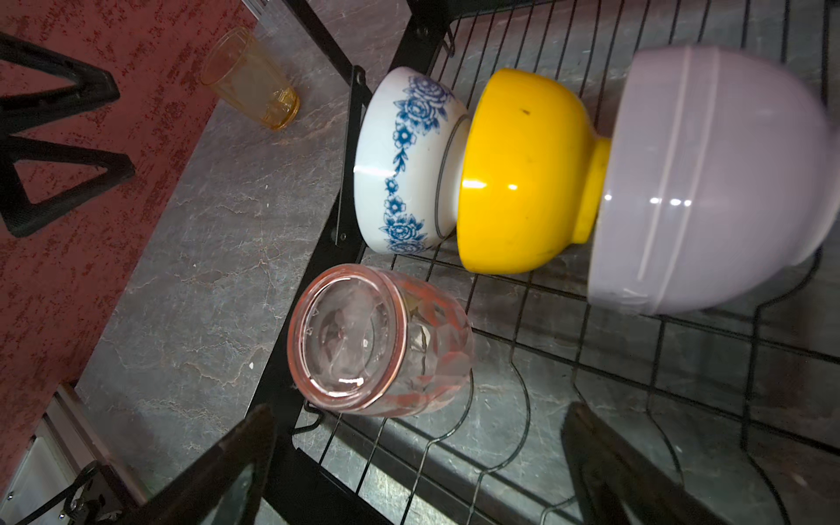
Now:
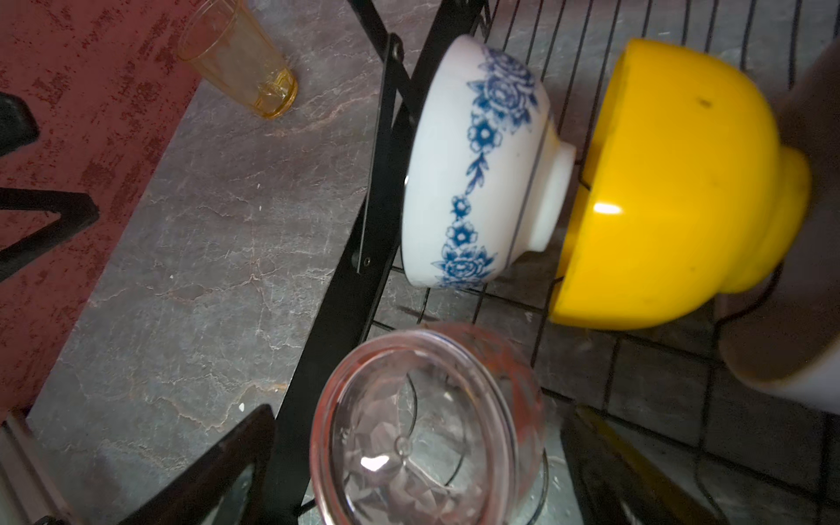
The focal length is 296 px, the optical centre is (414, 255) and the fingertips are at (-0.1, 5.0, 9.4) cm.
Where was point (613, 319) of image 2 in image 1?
[497, 261]
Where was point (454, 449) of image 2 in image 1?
[377, 340]
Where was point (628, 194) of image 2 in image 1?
[483, 173]
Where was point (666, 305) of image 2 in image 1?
[524, 246]
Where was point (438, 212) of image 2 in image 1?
[377, 190]
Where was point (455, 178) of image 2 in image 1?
[386, 166]
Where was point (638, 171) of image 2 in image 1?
[487, 158]
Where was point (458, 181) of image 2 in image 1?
[388, 168]
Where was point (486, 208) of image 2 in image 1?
[410, 186]
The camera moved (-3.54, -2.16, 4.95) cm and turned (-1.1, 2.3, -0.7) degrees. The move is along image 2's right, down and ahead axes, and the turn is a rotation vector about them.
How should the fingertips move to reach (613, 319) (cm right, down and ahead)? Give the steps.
In image 1: (497, 261)
Lens distortion: small
With the camera's turn undone = (497, 261) rotated by (1.1, -2.3, 0.7) degrees = (484, 256)
Shift in x = 484 - 613 = -129 px
Pixels from centre = 484 - 414 = 70 px
Depth = (focal length * move right - pixels from centre * move ahead) / shift = (296 * (-3.54) - 70 * 4.95) / (-129) = (-1047.84 - 346.5) / (-129) = -1394.34 / (-129) = 10.8 cm
Right of the camera ≈ 7.2 cm
Down from the camera ≈ 2.2 cm
Offset = (right, down, depth) - fingertips = (7.2, 2.2, 10.8) - (-0.1, 5.0, 9.4) = (7.3, -2.8, 1.4) cm
Between the fingers? no
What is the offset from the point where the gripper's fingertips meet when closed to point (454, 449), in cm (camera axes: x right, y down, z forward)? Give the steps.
In image 1: (377, 340)
Lens distortion: small
With the camera's turn undone = (377, 340) rotated by (1.1, -2.3, 0.7) degrees = (364, 334)
Shift in y = 334 - 449 = -115 px
Pixels from centre = 334 - 255 = 79 px
Depth = (focal length * move down - pixels from centre * move ahead) / shift = (296 * (-2.16) - 79 * 4.95) / (-115) = (-639.36 - 391.05) / (-115) = -1030.41 / (-115) = 9.0 cm
Right of the camera ≈ 1.2 cm
Down from the camera ≈ 5.5 cm
Offset = (right, down, depth) - fingertips = (1.2, 5.5, 9.0) - (-0.1, 5.0, 9.4) = (1.3, 0.5, -0.4) cm
Between the fingers? yes
